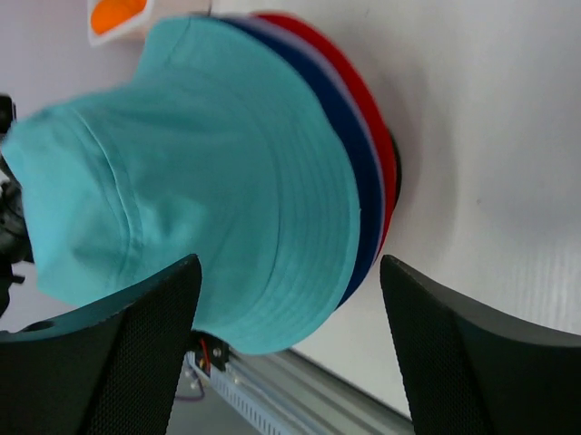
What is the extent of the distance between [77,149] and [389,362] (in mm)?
316

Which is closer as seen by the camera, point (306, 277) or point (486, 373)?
point (486, 373)

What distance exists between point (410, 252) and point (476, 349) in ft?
0.840

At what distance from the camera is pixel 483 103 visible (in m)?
0.263

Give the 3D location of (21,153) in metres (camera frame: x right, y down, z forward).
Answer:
(-0.133, -0.032, 0.174)

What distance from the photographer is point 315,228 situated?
0.729 ft

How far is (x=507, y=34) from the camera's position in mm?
249

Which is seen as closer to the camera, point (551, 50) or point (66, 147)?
point (66, 147)

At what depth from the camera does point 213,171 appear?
0.620 ft

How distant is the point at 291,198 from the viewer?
21.6cm

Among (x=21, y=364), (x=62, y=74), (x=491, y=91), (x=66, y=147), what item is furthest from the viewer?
(x=62, y=74)

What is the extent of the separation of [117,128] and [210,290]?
0.324ft

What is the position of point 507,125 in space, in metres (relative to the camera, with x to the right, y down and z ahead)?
(0.158, -0.068, 0.253)

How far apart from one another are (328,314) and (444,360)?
0.517ft

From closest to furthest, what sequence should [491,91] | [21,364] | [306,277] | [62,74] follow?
[21,364]
[306,277]
[491,91]
[62,74]

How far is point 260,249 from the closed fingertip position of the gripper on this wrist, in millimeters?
65

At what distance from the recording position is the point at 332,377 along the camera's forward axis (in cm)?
39.9

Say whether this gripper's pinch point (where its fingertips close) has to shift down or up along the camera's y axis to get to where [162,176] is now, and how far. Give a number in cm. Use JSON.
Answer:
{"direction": "up", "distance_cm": 3.7}

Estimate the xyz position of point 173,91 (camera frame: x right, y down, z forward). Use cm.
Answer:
(-6.8, -7.5, 20.8)

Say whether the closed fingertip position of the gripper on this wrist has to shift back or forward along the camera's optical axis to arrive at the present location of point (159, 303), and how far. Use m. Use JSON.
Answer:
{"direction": "back", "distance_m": 0.046}

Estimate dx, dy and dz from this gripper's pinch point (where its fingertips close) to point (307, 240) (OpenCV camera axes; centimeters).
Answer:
(1.2, -0.3, 7.2)

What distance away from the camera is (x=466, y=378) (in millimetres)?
75

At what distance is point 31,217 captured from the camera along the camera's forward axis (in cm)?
18.2

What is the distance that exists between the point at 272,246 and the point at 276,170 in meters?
0.046

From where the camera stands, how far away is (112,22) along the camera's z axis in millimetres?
648

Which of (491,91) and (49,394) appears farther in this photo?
(491,91)

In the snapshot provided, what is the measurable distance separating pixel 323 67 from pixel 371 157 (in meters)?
0.066
